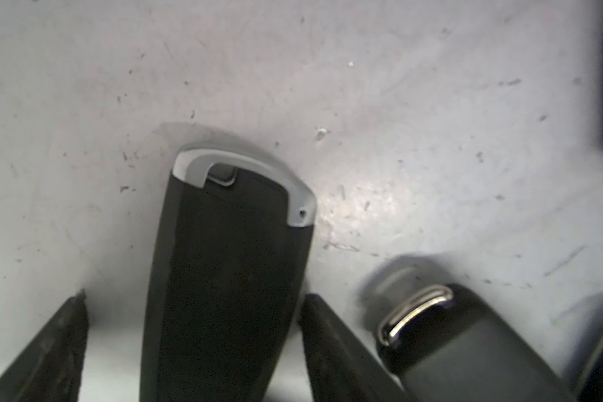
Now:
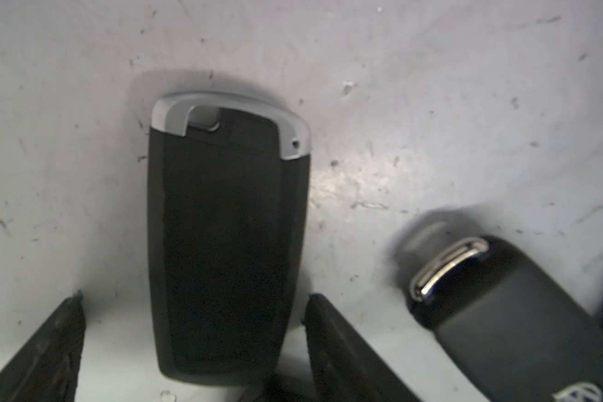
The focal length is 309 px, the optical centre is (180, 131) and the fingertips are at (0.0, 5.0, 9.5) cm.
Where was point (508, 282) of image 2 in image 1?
[471, 332]
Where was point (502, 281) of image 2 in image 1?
[466, 331]
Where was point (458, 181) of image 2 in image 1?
[427, 228]
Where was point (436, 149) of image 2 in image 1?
[405, 196]
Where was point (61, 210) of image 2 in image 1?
[45, 233]
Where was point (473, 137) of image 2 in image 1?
[440, 187]
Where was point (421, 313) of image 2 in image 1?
[388, 358]
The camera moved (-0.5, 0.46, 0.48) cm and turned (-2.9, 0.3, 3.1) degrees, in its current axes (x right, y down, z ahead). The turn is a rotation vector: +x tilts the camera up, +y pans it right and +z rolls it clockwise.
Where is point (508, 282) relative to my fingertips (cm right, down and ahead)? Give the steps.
Same point in image 1: (471, 332)
Lens distortion: small
Corrected for the turn = (471, 332) rotated by (2.9, -0.3, -3.1) degrees = (469, 294)
Shift in x = 469 - 508 = -39 px
Pixels from centre = 469 - 180 = 289 px
Depth = (focal length * move right - pixels from centre * move ahead) / shift = (309 * (-0.5) - 289 * 0.48) / (-39) = (-154.5 - 138.72) / (-39) = -293.22 / (-39) = 7.5 cm
Right of the camera ≈ 8.0 cm
Down from the camera ≈ 3.5 cm
Offset = (right, down, depth) - fingertips = (8.0, 3.5, 7.5) - (0.0, 5.0, 9.5) = (8.0, -1.5, -2.0) cm
Would the fingertips close on that exact spot? no
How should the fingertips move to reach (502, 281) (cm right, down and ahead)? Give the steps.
Same point in image 1: (466, 331)
Lens distortion: small
Corrected for the turn = (466, 331) rotated by (2.9, -0.3, -3.1) degrees = (464, 294)
Shift in x = 464 - 502 = -38 px
Pixels from centre = 464 - 180 = 284 px
Depth = (focal length * move right - pixels from centre * move ahead) / shift = (309 * (-0.5) - 284 * 0.48) / (-38) = (-154.5 - 136.32) / (-38) = -290.82 / (-38) = 7.7 cm
Right of the camera ≈ 8.1 cm
Down from the camera ≈ 3.5 cm
Offset = (right, down, depth) - fingertips = (8.1, 3.5, 7.7) - (0.0, 5.0, 9.5) = (8.1, -1.5, -1.8) cm
Would the fingertips close on that exact spot? no
